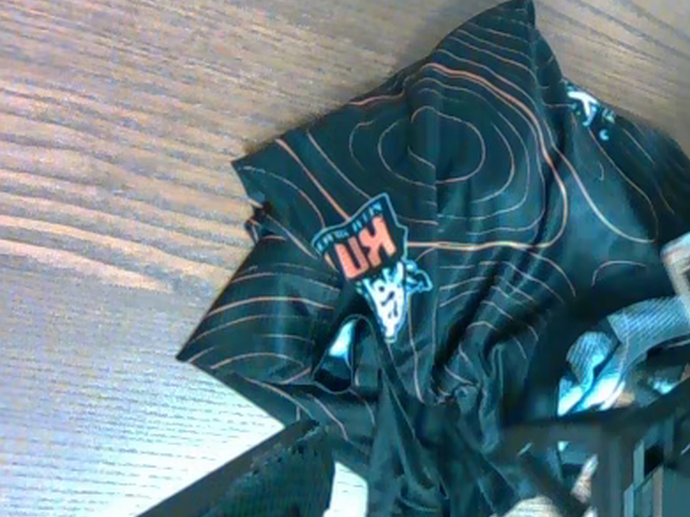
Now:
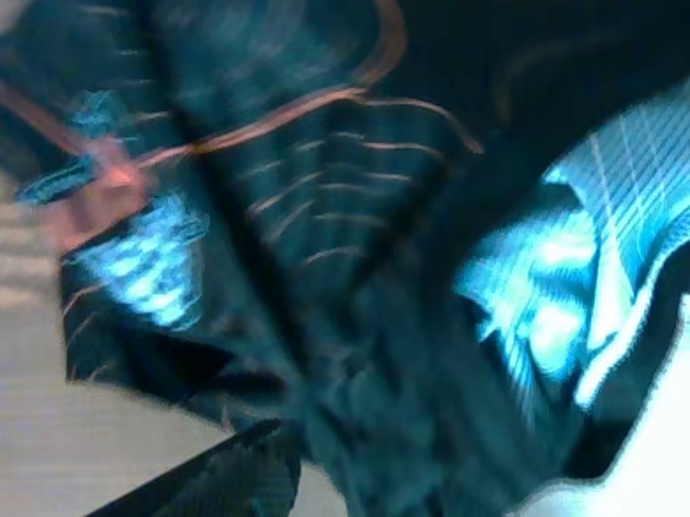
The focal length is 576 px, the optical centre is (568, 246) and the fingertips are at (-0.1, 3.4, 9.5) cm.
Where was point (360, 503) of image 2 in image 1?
[395, 498]
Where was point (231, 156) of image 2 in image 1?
[453, 255]
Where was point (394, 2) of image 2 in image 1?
[569, 215]
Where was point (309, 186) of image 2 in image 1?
[475, 283]
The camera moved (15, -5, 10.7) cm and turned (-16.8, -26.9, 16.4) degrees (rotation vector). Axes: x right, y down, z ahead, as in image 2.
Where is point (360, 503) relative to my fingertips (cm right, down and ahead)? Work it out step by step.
Match in image 1: (395, 498)
Lens distortion: small
Without the rotation = (395, 498) rotated by (16.8, 26.9, -16.4) degrees = (721, 311)
Shift in x = 721 - 360 = 361 px
Pixels from centre = 721 - 568 = 153 px
Depth = (focal length * move right - pixels from centre * move ahead) / shift = (576 * 15 - 153 * 10.7) / 361 = (8640 - 1637.1) / 361 = 7002.9 / 361 = 19.4 cm
Right of the camera: about -7.1 cm
Down from the camera: about 8.8 cm
Offset = (right, down, depth) - fingertips = (-7.1, 8.8, 19.4) - (-0.1, 3.4, 9.5) = (-7.0, 5.4, 9.9) cm
Would closing now pinch that exact spot? no
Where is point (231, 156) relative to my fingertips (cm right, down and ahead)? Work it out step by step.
Match in image 1: (453, 255)
Lens distortion: small
Without the rotation = (453, 255) rotated by (16.8, 26.9, -16.4) degrees = (710, 73)
Shift in x = 710 - 231 = 479 px
Pixels from centre = 710 - 568 = 142 px
Depth = (focal length * move right - pixels from centre * move ahead) / shift = (576 * 15 - 142 * 10.7) / 479 = (8640 - 1519.4) / 479 = 7120.6 / 479 = 14.9 cm
Right of the camera = (x - centre x) * depth / focal length = (231 - 568) * 14.9 / 576 = -8.7 cm
Down from the camera = (y - centre y) * depth / focal length = (156 - 246) * 14.9 / 576 = -2.3 cm
Offset = (right, down, depth) - fingertips = (-8.7, -2.3, 14.9) - (-0.1, 3.4, 9.5) = (-8.6, -5.7, 5.4) cm
Would closing now pinch that exact spot? no
